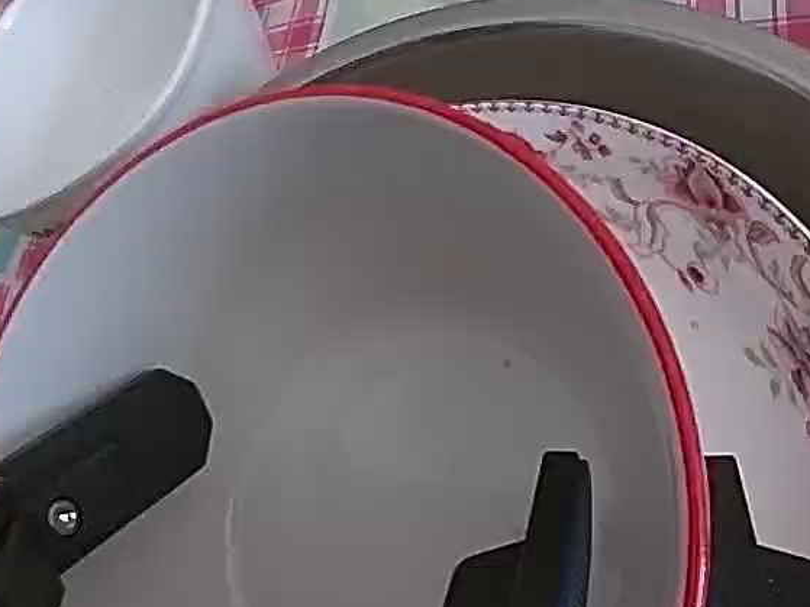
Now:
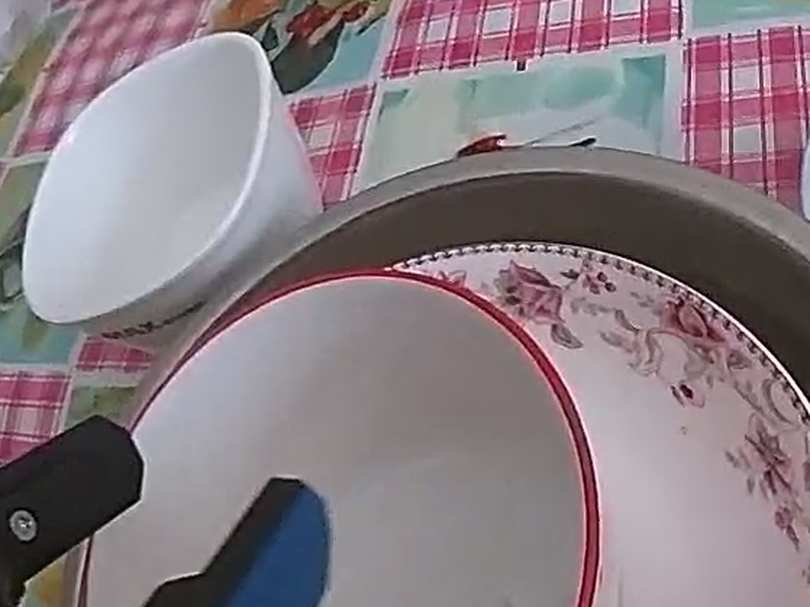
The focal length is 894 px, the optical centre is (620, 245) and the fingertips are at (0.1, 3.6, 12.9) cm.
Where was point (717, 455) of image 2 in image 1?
[735, 352]
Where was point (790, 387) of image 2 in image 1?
out of view
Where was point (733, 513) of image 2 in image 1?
[755, 423]
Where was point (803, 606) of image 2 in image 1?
out of view
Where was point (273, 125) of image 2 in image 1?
out of view
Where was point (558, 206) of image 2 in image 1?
[544, 61]
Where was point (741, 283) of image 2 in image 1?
[762, 148]
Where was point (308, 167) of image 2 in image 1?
[264, 44]
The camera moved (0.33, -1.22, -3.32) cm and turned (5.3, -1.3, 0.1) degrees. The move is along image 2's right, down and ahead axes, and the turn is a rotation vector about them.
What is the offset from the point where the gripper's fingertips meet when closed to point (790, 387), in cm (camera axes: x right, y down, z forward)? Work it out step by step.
Match in image 1: out of view, so can't triangulate
Depth: about 17.6 cm
Right of the camera = (x - centre x) * depth / focal length = (790 - 620) * 17.6 / 894 = 3.3 cm
Down from the camera = (y - centre y) * depth / focal length = (387 - 245) * 17.6 / 894 = 2.8 cm
Offset = (right, down, depth) - fingertips = (3.3, 2.8, 17.6) - (0.1, 3.6, 12.9) = (3.2, -0.8, 4.7) cm
Between the fingers? no
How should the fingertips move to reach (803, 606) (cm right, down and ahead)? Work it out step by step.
Match in image 1: out of view, so can't triangulate
Depth: about 16.7 cm
Right of the camera: about 3.7 cm
Down from the camera: about 7.3 cm
Offset = (right, down, depth) - fingertips = (3.7, 7.3, 16.7) - (0.1, 3.6, 12.9) = (3.6, 3.7, 3.8) cm
Between the fingers? no
